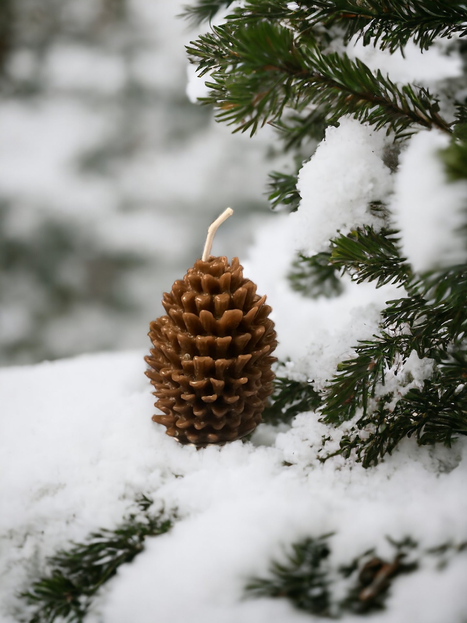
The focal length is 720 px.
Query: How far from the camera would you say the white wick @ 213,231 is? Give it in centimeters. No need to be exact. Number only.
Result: 31
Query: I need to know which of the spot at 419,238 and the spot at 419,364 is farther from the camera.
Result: spot at 419,364
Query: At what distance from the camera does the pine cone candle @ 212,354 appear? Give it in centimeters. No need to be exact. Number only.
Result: 29
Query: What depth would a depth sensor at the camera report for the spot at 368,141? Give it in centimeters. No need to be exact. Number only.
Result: 28
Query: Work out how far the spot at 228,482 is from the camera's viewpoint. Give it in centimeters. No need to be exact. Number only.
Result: 27
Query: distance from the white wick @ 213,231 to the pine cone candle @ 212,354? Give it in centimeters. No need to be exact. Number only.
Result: 6
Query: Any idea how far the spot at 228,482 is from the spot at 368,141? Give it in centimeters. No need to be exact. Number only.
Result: 14
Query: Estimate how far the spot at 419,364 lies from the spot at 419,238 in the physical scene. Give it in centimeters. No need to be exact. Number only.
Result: 9
